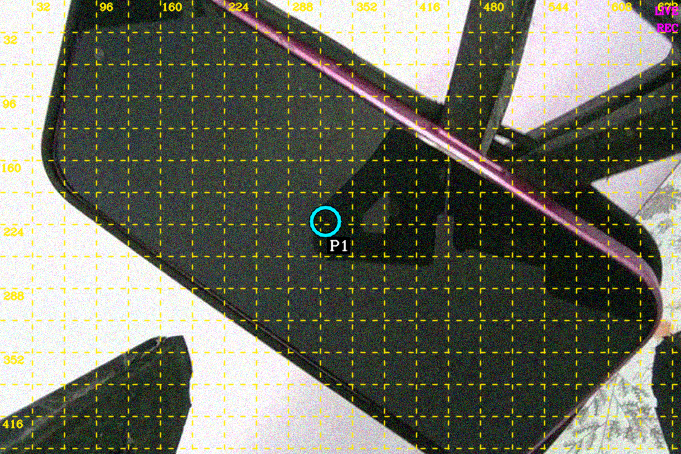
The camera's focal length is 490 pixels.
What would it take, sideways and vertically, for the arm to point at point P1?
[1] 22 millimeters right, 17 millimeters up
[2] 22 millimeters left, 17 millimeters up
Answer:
[2] 22 millimeters left, 17 millimeters up
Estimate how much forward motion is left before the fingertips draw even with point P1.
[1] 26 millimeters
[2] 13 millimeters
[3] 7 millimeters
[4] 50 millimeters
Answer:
[1] 26 millimeters
